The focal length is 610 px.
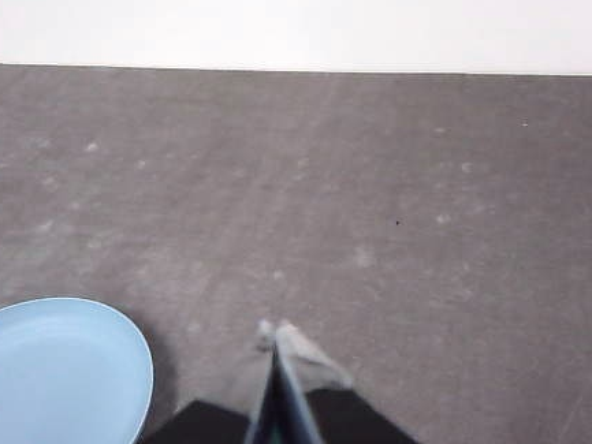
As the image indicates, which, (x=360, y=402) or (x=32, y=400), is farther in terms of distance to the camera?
(x=32, y=400)

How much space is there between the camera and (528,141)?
64.8 cm

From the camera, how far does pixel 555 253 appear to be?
521mm

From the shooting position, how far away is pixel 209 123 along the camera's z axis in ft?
2.43

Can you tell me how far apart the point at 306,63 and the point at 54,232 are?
40.0 cm

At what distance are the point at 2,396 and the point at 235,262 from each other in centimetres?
21.2

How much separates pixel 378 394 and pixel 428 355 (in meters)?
0.05

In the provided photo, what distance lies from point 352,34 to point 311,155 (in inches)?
8.09

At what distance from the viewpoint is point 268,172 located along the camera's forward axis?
0.65m

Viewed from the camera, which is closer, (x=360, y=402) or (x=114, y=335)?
(x=360, y=402)

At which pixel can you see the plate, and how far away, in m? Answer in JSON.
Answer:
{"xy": [12, 396], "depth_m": 0.454}

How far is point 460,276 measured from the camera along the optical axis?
1.675 feet

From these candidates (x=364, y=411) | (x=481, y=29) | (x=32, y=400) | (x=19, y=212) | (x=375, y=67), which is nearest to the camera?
(x=364, y=411)

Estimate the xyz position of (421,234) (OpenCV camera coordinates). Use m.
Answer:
(0.112, 0.011, 0.555)

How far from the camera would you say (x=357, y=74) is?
0.80 metres

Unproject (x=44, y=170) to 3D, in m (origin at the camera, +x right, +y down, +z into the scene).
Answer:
(-0.287, -0.059, 0.696)

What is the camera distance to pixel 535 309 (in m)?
0.48

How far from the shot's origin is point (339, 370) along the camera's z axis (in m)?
0.45
